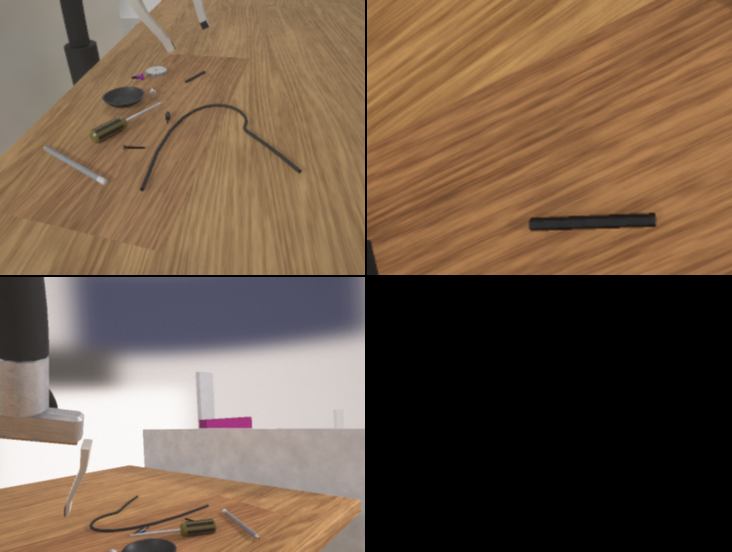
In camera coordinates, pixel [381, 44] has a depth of 10 inches.
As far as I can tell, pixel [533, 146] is 8 inches from the camera.
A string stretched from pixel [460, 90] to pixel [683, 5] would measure 5 inches.
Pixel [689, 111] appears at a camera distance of 7 inches.
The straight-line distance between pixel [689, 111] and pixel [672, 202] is 2 inches.
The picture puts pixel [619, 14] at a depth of 8 inches.
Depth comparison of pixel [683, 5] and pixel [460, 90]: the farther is pixel [460, 90].
